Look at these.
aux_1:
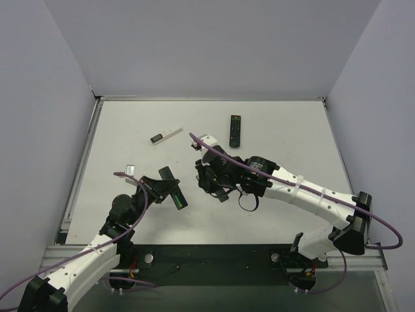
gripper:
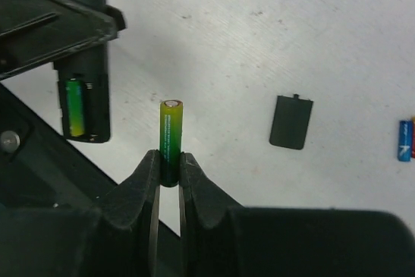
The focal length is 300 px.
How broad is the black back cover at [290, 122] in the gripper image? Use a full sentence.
The estimated width of the black back cover at [290, 122] in the gripper image is 1.5 inches.
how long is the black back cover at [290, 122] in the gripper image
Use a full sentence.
The estimated length of the black back cover at [290, 122] in the gripper image is 2.3 inches.
